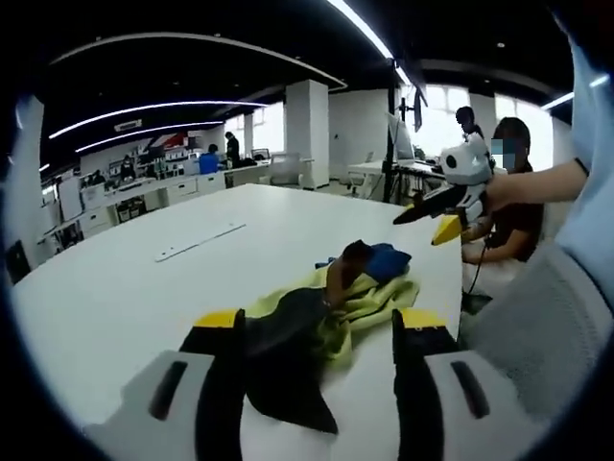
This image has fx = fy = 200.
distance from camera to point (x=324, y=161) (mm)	4627
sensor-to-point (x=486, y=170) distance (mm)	219
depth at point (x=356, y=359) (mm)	190
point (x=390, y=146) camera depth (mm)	921
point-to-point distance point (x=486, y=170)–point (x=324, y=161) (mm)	4631
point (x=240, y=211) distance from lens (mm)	697
